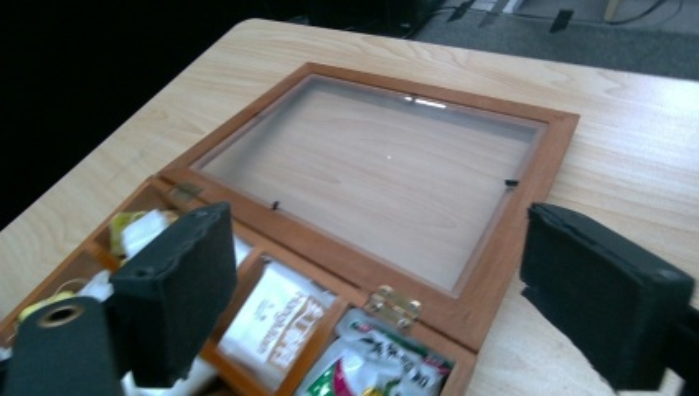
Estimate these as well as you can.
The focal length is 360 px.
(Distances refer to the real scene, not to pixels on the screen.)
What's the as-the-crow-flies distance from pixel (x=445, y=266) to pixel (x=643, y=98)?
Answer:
20.2 cm
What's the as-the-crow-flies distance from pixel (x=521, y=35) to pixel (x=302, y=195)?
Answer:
139.3 cm
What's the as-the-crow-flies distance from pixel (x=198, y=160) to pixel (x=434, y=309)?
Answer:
21.5 cm
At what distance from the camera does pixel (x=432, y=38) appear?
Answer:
145.4 cm
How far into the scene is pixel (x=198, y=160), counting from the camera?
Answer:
28.7 cm
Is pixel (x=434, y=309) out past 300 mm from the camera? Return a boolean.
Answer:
false
